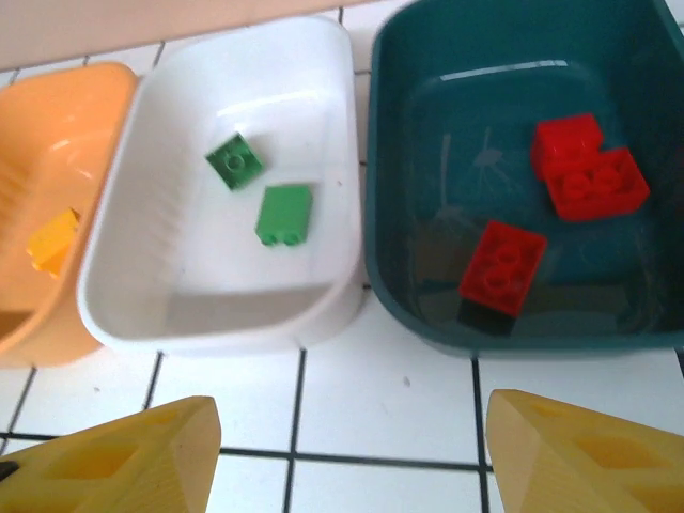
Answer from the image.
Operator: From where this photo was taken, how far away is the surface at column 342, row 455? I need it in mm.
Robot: Around 225 mm.
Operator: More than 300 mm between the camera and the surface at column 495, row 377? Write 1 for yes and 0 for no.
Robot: 0
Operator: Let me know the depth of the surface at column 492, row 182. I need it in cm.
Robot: Around 27.6 cm.
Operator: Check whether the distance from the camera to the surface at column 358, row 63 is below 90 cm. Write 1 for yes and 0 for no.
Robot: 1
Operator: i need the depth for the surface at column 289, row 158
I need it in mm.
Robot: Around 328 mm.
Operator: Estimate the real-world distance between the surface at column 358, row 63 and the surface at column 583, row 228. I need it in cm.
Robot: Around 23.1 cm.
